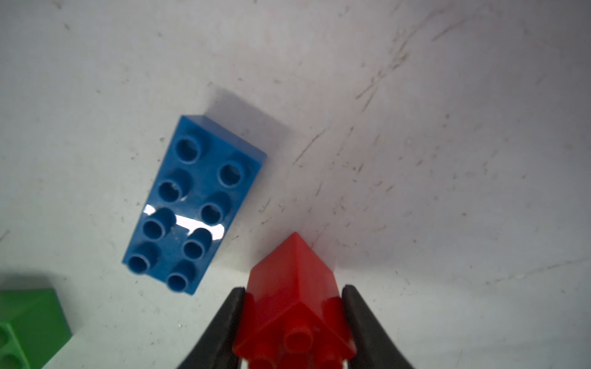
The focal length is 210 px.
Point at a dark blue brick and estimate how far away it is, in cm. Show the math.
Pixel: (195, 204)
Edges: (152, 186), (229, 225)
Apparent size = sqrt((229 - 152)^2 + (225 - 186)^2) = 86 px
True size: about 3.1 cm
Depth = focal length * true size / apparent size = 210 * 3.1 / 86 = 7.6 cm
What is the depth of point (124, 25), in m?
0.078
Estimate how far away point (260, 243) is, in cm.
10.4
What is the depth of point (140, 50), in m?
0.080
